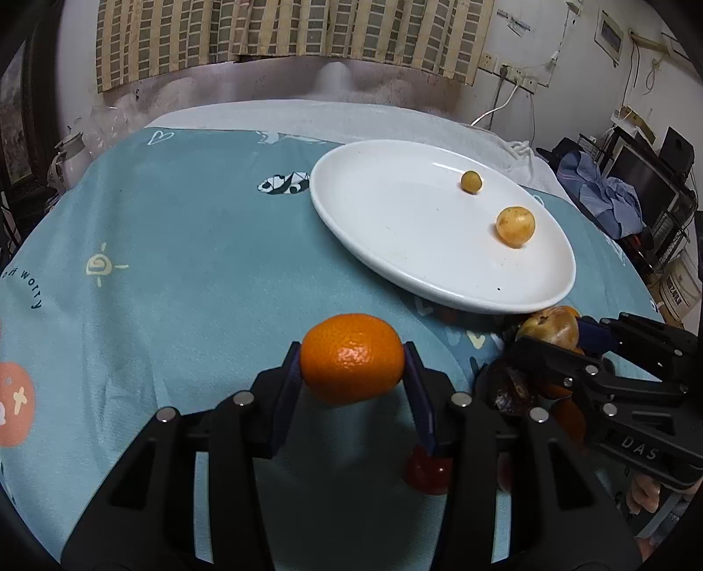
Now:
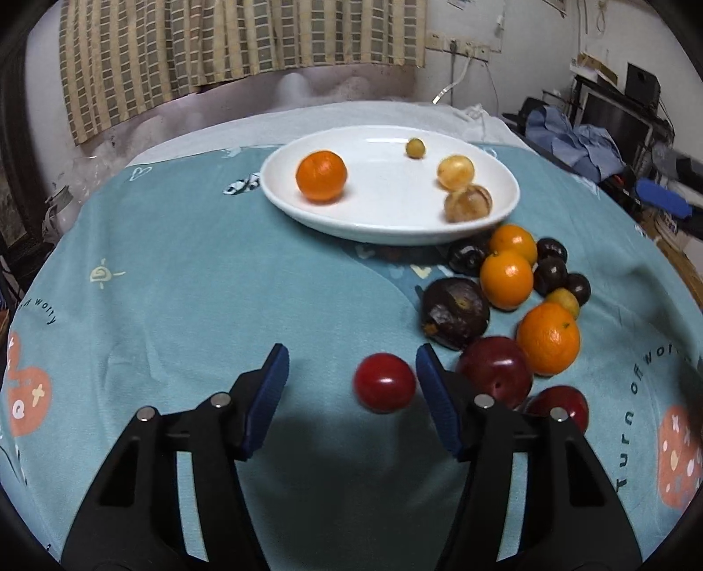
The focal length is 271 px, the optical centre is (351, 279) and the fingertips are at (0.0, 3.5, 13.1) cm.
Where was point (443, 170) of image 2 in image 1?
[507, 222]
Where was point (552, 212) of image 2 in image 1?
[591, 284]
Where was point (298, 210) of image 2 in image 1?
[352, 240]
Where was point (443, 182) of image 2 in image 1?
[502, 233]
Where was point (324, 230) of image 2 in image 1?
[381, 274]
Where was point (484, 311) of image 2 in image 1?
[535, 398]
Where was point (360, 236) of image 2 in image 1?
[421, 292]
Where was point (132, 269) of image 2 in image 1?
[139, 265]
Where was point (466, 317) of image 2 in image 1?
[523, 406]
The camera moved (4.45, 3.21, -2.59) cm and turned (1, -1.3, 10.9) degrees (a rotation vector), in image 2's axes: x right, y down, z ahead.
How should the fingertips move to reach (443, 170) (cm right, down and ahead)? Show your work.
In image 1: (507, 222)
Lens distortion: too large to triangulate
Depth ≈ 24.0 cm
Right of the camera ≈ 9.0 cm
Down from the camera ≈ -10.6 cm
Offset = (right, down, depth) − fingertips = (9.0, -10.6, 24.0) − (0.0, 3.5, 13.1) = (9.0, -14.1, 10.9) cm
Would the fingertips close on that exact spot? no
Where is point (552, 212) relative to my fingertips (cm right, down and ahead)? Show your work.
In image 1: (591, 284)
Lens distortion: too large to triangulate
Depth ≈ 23.2 cm
Right of the camera ≈ 22.3 cm
Down from the camera ≈ -7.4 cm
Offset = (right, down, depth) − fingertips = (22.3, -7.4, 23.2) − (0.0, 3.5, 13.1) = (22.3, -10.9, 10.1) cm
Would the fingertips close on that exact spot? no
